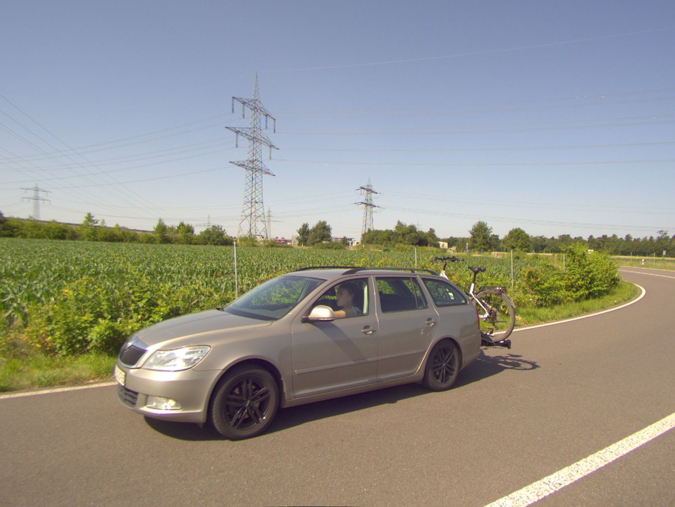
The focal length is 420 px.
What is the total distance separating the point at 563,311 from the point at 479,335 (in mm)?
9310

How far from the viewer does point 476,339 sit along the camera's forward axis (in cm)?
553

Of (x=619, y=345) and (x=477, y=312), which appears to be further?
(x=619, y=345)

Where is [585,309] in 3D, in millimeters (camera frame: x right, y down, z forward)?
(8284, 1802, 14317)

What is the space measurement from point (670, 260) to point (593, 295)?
4271 cm

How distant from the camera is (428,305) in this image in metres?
5.07

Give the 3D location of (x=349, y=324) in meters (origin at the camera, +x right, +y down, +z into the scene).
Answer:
(0.12, 0.70, 4.27)

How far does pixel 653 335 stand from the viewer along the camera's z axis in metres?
9.29

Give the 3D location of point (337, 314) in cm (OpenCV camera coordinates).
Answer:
(0, 61, 428)

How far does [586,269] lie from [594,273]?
1.62ft

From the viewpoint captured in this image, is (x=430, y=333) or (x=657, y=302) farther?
(x=657, y=302)

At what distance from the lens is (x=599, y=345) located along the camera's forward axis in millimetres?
7867

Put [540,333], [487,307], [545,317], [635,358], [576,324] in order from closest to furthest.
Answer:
[487,307]
[635,358]
[540,333]
[576,324]
[545,317]

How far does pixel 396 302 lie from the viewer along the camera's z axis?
5.14 metres

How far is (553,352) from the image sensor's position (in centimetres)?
726

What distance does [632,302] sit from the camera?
54.5 ft

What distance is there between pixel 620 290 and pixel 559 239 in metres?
6.05

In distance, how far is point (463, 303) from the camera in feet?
18.0

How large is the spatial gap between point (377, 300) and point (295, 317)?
2.98 ft

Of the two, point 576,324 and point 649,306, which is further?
point 649,306

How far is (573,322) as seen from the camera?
36.3 ft

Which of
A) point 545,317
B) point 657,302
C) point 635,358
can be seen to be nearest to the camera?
point 635,358

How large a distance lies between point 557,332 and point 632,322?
3323 millimetres
